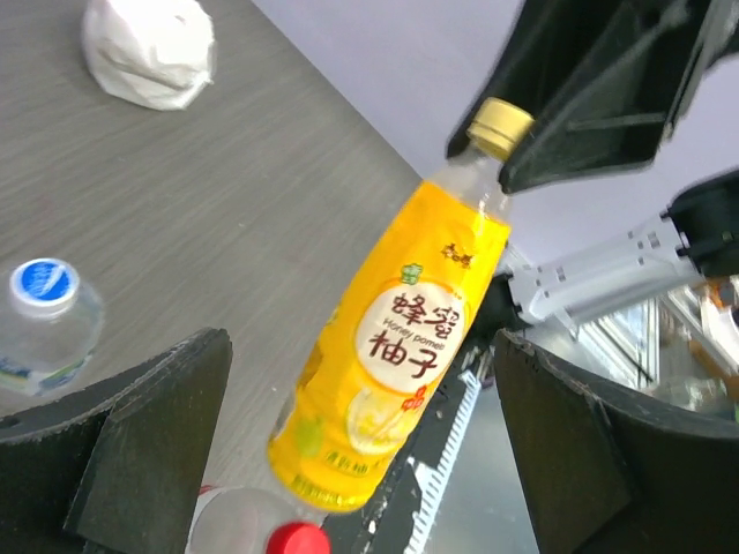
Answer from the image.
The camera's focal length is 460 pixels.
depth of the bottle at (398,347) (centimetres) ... 21
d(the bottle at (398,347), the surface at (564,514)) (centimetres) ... 12
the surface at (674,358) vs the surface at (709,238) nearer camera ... surface at (709,238)
